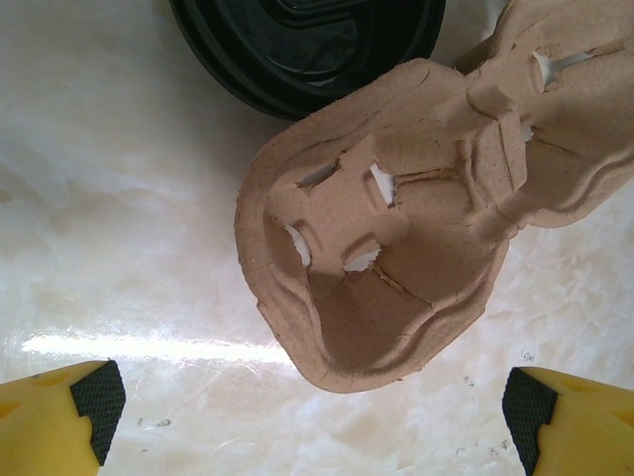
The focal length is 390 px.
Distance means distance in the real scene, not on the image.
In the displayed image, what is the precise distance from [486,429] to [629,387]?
0.571 ft

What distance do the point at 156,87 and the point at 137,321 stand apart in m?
0.086

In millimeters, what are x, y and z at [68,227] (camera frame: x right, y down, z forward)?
(-83, -5, 132)

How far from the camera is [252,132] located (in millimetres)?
149

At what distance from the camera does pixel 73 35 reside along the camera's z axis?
0.119 meters

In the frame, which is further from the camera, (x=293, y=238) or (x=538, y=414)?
(x=293, y=238)

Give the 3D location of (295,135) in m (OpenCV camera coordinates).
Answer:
(-0.004, -0.030, 0.110)

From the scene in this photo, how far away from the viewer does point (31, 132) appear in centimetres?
12.1

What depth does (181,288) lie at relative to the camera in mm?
153

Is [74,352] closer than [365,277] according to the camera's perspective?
Yes

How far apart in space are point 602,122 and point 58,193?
0.244m

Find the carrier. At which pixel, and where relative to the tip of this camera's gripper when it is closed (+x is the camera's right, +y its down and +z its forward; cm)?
(396, 278), offset (3.8, -1.8, 8.2)

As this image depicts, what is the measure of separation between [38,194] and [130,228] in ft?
0.098

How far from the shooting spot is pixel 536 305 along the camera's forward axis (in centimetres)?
25.2

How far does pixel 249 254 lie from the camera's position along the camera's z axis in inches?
4.47

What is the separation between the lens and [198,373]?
166 mm

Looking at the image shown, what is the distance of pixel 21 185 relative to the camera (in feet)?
0.405

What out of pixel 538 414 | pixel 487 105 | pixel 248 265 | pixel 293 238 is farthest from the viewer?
pixel 293 238
